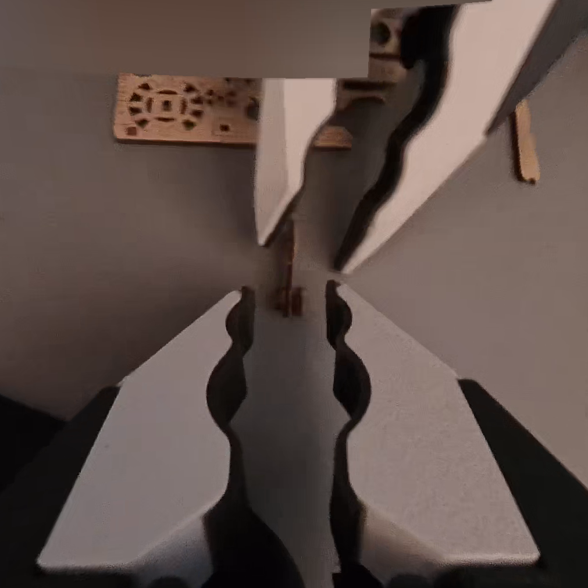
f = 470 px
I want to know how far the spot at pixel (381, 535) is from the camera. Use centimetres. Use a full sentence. The spot at pixel (381, 535) lies at roughly 6.5cm from the camera.
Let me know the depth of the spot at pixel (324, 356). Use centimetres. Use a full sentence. The range from the camera to the spot at pixel (324, 356) is 16.9cm.
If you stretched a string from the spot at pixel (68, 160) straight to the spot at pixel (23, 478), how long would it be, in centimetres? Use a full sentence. The spot at pixel (68, 160) and the spot at pixel (23, 478) sit about 15.2cm from each other.
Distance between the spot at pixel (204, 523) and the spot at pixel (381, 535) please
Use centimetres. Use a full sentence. The distance separating the spot at pixel (204, 523) and the spot at pixel (381, 535) is roughly 2.6cm.
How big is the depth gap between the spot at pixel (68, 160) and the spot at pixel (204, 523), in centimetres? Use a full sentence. Seen from the camera, the spot at pixel (68, 160) lies further off than the spot at pixel (204, 523) by about 12.6cm.
